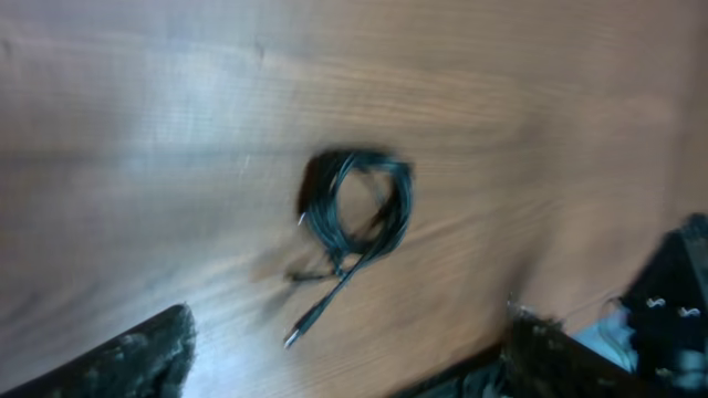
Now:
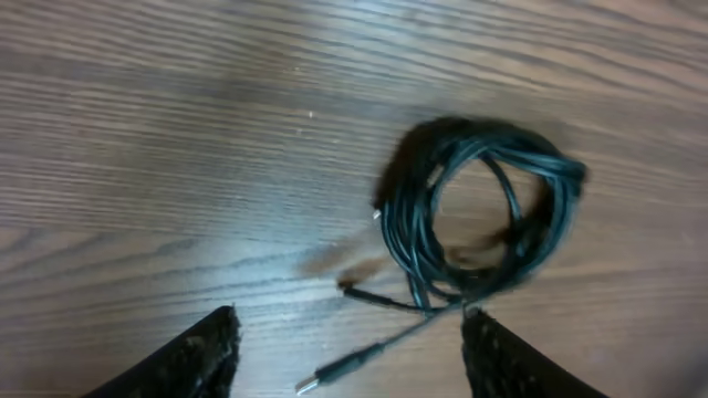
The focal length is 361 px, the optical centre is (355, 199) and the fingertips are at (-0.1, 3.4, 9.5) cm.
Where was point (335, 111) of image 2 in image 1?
[262, 153]
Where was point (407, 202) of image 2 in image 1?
[320, 203]
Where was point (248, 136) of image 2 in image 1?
[207, 183]
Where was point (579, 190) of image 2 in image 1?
[410, 180]
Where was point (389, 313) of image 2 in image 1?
[324, 288]
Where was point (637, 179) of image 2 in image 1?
[438, 168]
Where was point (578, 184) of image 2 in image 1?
[408, 176]
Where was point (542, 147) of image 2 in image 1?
[385, 157]
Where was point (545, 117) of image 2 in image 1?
[383, 139]
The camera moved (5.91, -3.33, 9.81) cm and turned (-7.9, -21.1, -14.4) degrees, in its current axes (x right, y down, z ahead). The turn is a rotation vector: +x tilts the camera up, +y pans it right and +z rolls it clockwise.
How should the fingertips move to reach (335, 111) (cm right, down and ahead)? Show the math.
Match in image 1: (262, 153)
Lens distortion: small
Without the rotation = (262, 153) rotated by (7.9, 21.1, 14.4) degrees = (416, 97)
Shift in x = 416 − 335 = 81 px
Pixels from centre = 416 − 355 = 61 px
Depth = (focal length × move right − pixels from centre × move ahead) ÷ shift = (361 × 5.91 − 61 × 9.81) ÷ 81 = (2133.51 − 598.41) ÷ 81 = 1535.1 ÷ 81 = 19.0 cm
Right of the camera = (x − centre x) × depth ÷ focal length = (335 − 355) × 19.0 ÷ 361 = -1.1 cm
Down from the camera = (y − centre y) × depth ÷ focal length = (111 − 199) × 19.0 ÷ 361 = -4.6 cm
Offset = (right, down, depth) − fingertips = (-1.1, -4.6, 19.0) − (-0.1, 3.4, 9.5) = (-1.0, -8.0, 9.5) cm
Is that point where the fingertips would close? no
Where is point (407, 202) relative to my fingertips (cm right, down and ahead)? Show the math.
Match in image 1: (320, 203)
Lens distortion: small
Without the rotation = (320, 203) rotated by (7.9, 21.1, 14.4) degrees = (461, 160)
Shift in x = 461 − 407 = 54 px
Pixels from centre = 461 − 355 = 106 px
Depth = (focal length × move right − pixels from centre × move ahead) ÷ shift = (361 × 5.91 − 106 × 9.81) ÷ 54 = (2133.51 − 1039.86) ÷ 54 = 1093.65 ÷ 54 = 20.3 cm
Right of the camera = (x − centre x) × depth ÷ focal length = (407 − 355) × 20.3 ÷ 361 = 2.9 cm
Down from the camera = (y − centre y) × depth ÷ focal length = (202 − 199) × 20.3 ÷ 361 = 0.2 cm
Offset = (right, down, depth) − fingertips = (2.9, 0.2, 20.3) − (-0.1, 3.4, 9.5) = (3.0, -3.2, 10.8) cm
Is that point where the fingertips would close? no
